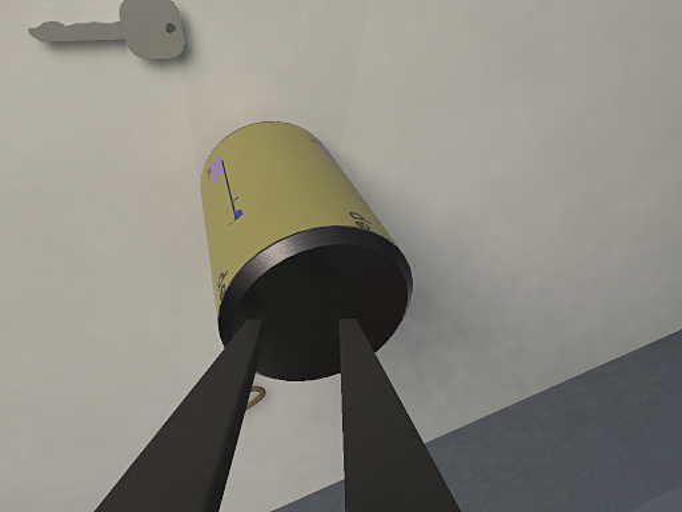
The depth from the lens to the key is 0.18 m.
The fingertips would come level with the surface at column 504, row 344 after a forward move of 0.22 m.
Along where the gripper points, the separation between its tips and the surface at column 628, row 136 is 0.18 m.
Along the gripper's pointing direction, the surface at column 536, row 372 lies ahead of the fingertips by 0.26 m.
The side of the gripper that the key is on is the left.
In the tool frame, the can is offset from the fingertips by 0.00 m left, 0.03 m up and 0.00 m forward.
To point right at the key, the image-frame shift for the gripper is up.
